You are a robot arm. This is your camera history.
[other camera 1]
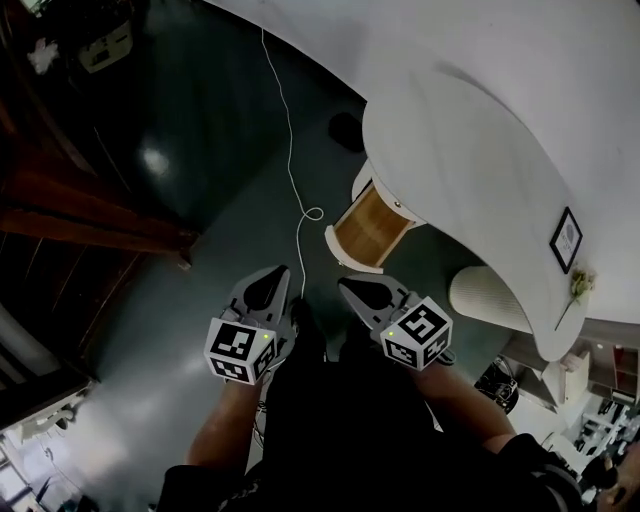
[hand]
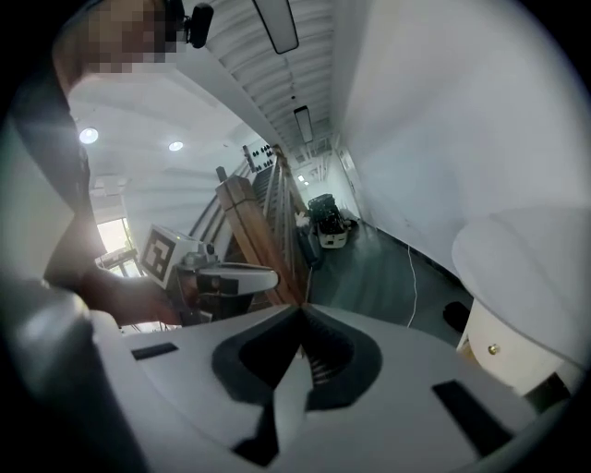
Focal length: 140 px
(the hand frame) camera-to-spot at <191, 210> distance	1.89 m.
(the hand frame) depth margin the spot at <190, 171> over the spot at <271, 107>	0.44 m.
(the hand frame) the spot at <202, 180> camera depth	2.31 m.
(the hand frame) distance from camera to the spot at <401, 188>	1.26 m.
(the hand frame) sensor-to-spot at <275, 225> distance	1.22 m.
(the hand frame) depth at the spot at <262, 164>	5.94 m.
